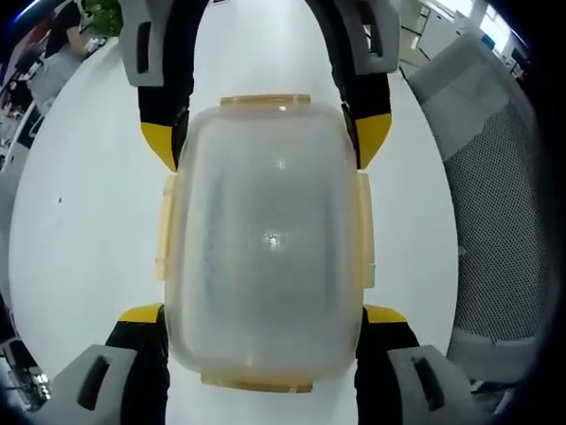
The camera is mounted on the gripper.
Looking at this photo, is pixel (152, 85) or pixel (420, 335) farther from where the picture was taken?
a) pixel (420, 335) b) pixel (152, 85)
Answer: a
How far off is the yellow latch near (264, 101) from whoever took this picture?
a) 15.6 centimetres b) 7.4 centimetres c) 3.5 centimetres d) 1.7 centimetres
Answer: a
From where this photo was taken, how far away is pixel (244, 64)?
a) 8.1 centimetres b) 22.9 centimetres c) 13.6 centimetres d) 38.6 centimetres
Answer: b
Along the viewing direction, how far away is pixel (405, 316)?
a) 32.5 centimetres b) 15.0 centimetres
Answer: b
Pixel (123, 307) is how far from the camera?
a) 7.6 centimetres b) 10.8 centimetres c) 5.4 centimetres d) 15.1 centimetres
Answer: d
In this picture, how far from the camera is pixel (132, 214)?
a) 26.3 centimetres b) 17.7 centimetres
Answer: b
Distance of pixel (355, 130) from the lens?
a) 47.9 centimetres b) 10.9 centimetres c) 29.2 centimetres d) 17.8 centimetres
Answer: b
